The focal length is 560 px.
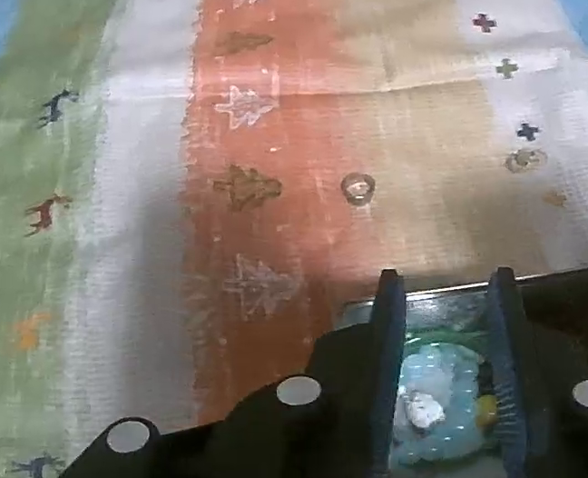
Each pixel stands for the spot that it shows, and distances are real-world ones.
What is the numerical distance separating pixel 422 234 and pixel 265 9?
23.0 cm

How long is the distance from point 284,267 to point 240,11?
8.98 inches

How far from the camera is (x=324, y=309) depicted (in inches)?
11.75

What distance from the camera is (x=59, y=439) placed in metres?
0.268

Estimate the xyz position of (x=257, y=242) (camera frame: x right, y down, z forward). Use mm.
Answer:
(-21, 2, 319)

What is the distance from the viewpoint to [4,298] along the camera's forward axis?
0.311 meters

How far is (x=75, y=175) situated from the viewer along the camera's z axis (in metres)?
0.351

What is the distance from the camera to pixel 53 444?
0.873 feet

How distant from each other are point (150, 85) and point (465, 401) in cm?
29.1

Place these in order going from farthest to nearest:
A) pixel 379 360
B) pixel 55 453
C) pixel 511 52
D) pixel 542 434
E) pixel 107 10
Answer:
pixel 107 10
pixel 511 52
pixel 55 453
pixel 379 360
pixel 542 434

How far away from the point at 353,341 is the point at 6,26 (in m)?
0.486

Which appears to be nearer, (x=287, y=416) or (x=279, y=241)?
(x=287, y=416)

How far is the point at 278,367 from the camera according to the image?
0.281 m

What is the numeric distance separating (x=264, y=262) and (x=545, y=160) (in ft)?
0.638

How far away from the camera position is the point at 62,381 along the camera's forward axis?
28.4cm

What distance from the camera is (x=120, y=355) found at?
11.40 inches

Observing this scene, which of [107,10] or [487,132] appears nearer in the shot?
[487,132]

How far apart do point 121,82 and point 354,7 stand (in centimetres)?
19.4

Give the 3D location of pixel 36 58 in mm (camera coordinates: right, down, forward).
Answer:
(-219, -133, 409)

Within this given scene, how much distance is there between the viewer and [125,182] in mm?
345

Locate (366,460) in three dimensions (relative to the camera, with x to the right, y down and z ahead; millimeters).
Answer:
(8, 28, 68)

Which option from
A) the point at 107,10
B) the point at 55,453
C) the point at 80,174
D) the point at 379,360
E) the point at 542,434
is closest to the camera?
the point at 542,434

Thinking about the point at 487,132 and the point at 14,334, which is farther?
the point at 487,132
